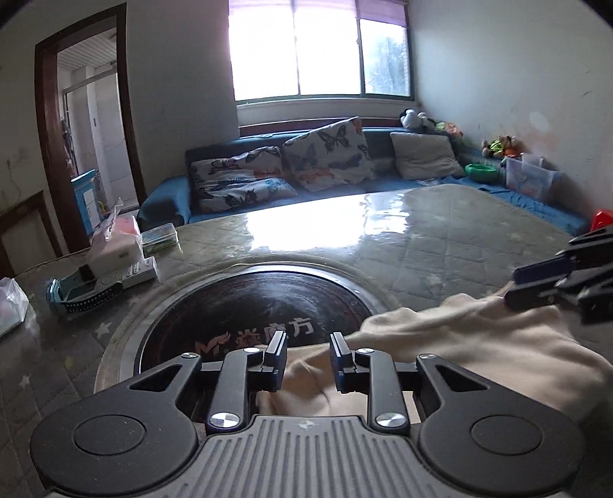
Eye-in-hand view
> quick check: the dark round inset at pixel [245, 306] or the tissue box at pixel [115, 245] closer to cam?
The dark round inset
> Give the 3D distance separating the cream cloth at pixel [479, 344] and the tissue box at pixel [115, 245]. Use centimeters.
About 43.8 centimetres
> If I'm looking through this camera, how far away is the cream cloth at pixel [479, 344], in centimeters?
About 18.4 centimetres
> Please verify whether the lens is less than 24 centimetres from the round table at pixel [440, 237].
No
